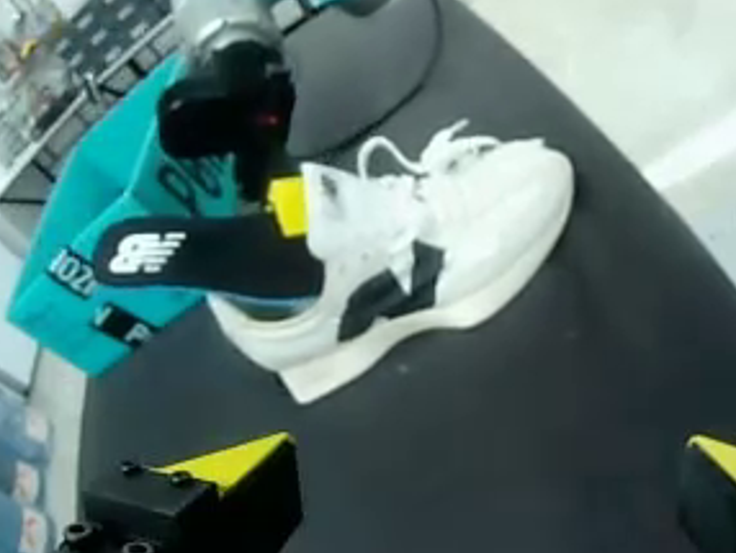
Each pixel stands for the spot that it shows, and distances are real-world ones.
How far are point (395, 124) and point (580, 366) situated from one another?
1.226 ft

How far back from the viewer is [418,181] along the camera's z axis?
0.381 m

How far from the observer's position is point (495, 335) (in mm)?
376

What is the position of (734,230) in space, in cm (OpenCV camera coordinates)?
(77.2, -9.1, 96.2)

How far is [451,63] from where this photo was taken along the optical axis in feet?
2.024

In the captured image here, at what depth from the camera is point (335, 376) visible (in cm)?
43.1

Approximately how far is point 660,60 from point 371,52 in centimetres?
123.6

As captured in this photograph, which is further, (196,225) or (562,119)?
(562,119)

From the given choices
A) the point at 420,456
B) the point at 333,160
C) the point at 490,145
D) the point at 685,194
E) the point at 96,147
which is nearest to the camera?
the point at 420,456

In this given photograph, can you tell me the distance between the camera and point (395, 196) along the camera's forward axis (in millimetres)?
367

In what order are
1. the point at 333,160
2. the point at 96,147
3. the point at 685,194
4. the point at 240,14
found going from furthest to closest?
the point at 685,194 > the point at 96,147 > the point at 333,160 > the point at 240,14

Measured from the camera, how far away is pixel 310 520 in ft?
1.238

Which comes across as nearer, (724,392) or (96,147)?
(724,392)

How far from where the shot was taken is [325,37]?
0.900m

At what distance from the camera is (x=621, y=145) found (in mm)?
1375

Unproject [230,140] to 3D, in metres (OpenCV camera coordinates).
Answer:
(-0.114, -0.106, 0.420)

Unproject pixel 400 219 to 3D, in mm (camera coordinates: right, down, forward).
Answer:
(22, -38, 367)

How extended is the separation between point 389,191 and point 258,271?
10.5cm

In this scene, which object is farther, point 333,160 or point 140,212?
point 333,160

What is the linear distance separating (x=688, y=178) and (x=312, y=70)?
941mm

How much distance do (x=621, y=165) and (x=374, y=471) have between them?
0.990 ft

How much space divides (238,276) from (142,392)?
32.5 centimetres

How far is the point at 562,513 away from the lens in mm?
282
